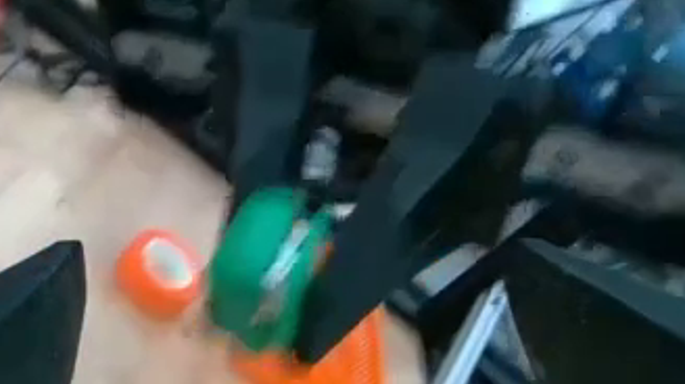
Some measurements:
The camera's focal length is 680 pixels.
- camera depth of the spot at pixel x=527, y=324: 4 in.
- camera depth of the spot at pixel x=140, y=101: 9 in.
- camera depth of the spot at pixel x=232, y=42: 7 in.
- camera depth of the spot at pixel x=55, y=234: 17 in.
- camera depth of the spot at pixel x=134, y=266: 18 in.
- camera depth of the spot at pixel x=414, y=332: 30 in.
